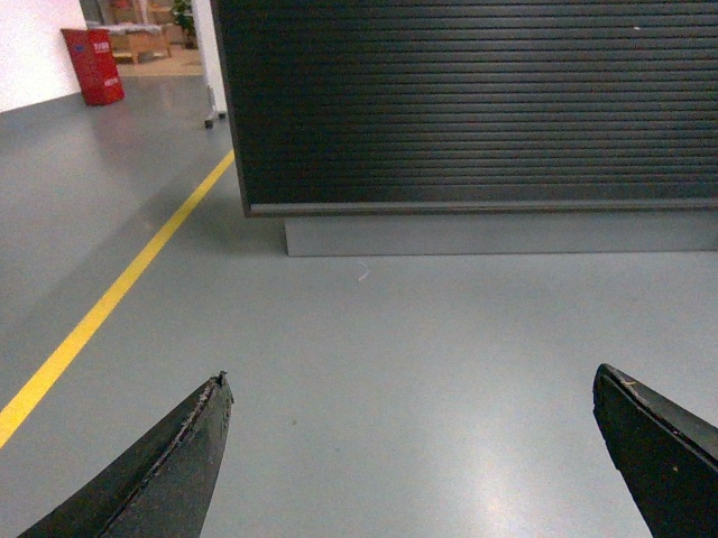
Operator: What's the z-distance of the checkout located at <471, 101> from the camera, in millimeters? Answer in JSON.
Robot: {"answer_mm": 1072}
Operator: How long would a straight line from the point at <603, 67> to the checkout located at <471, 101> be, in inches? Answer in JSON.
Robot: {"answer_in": 12.0}
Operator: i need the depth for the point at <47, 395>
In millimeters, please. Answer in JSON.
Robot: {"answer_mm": 869}
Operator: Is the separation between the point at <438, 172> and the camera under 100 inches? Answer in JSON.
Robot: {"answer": true}
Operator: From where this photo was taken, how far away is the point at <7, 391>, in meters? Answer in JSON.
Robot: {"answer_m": 0.874}
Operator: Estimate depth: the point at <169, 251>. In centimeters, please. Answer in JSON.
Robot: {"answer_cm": 135.5}
